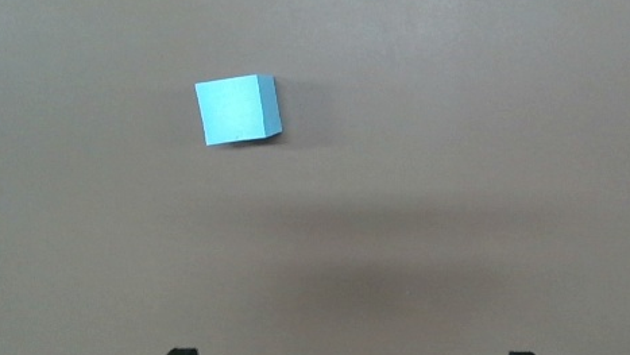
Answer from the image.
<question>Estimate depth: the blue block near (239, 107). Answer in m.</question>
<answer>0.499 m</answer>
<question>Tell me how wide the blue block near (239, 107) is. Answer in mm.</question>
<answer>74 mm</answer>
